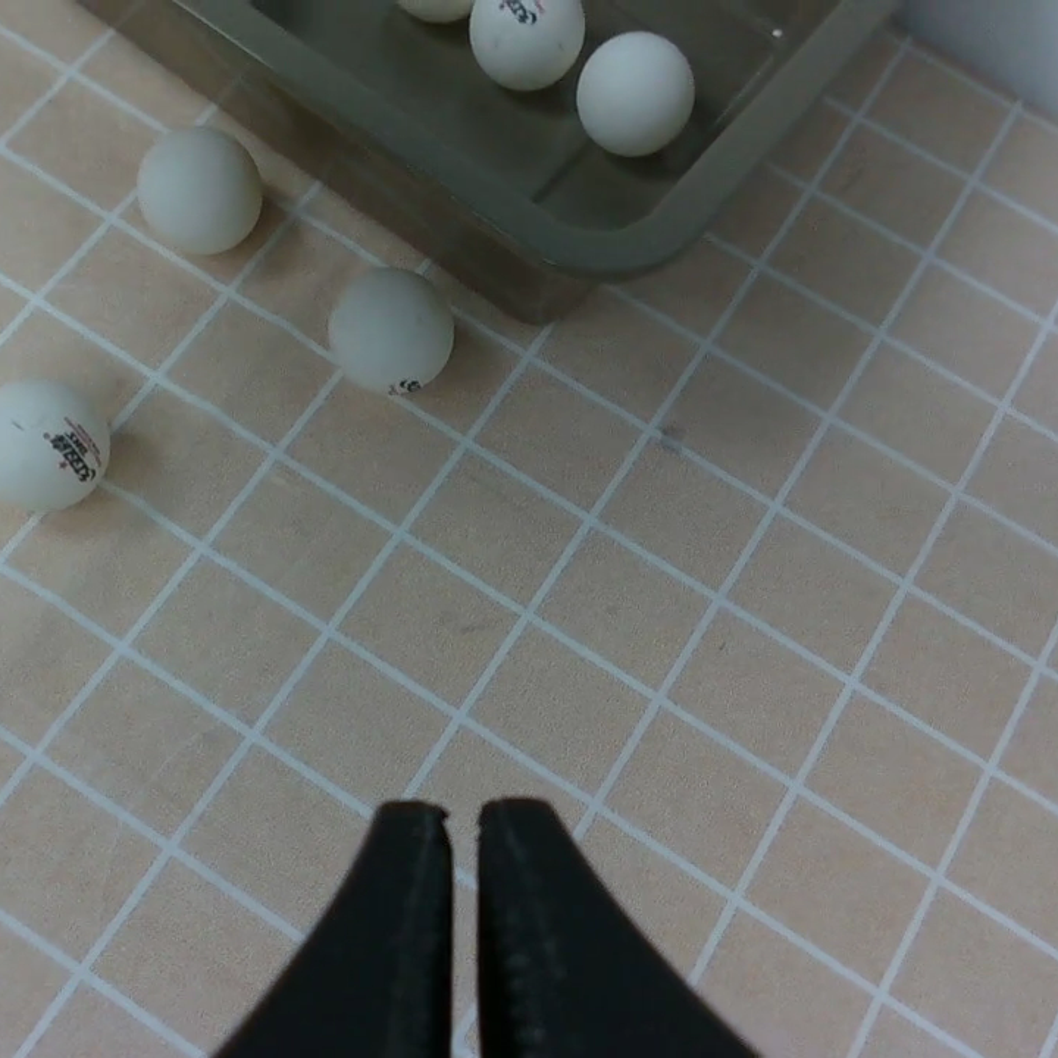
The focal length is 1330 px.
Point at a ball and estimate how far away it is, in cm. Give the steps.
Pixel: (38, 431)
Endpoints: (38, 381), (38, 510)
Size in the image = 510 - 381 = 129 px
Physical size ≈ 3.8 cm
Distance from the camera = focal length × physical size / size in the image = 1330 × 3.8 / 129 = 39.2 cm
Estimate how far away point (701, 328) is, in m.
0.46
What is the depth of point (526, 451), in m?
0.43
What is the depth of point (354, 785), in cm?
39.0
